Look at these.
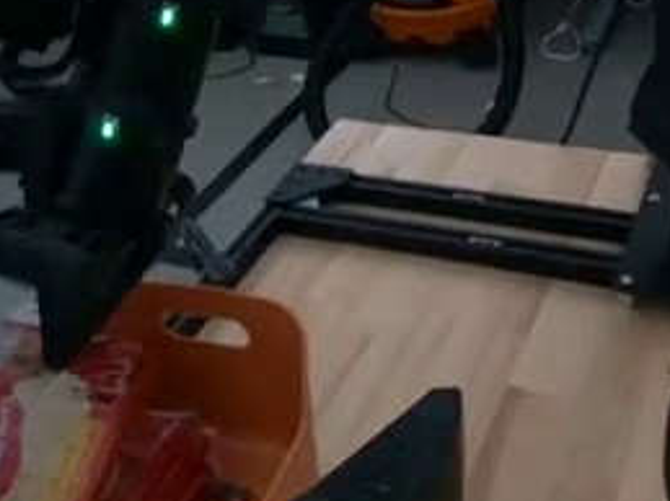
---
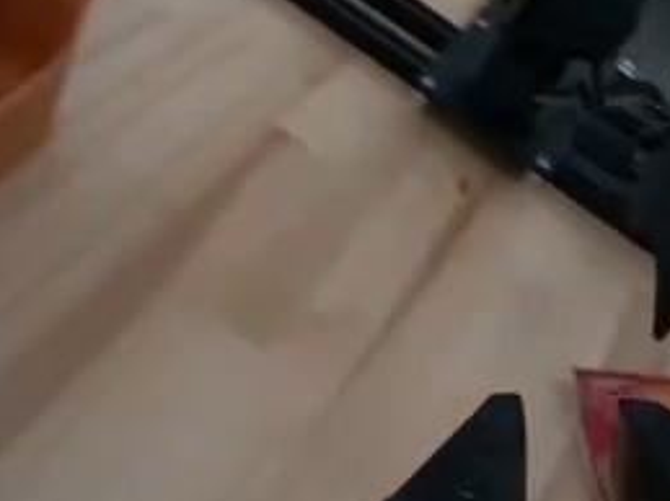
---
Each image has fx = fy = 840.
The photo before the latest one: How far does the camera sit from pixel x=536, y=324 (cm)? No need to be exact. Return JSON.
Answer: {"value_cm": 61}
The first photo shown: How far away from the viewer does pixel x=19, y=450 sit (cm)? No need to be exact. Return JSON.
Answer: {"value_cm": 46}
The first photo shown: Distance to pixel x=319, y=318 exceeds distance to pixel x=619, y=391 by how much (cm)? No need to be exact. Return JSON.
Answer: {"value_cm": 12}
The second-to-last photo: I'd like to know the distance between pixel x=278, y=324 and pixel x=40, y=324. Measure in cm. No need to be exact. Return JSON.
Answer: {"value_cm": 12}
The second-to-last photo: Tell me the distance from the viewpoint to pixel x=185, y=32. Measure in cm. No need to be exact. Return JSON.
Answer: {"value_cm": 40}
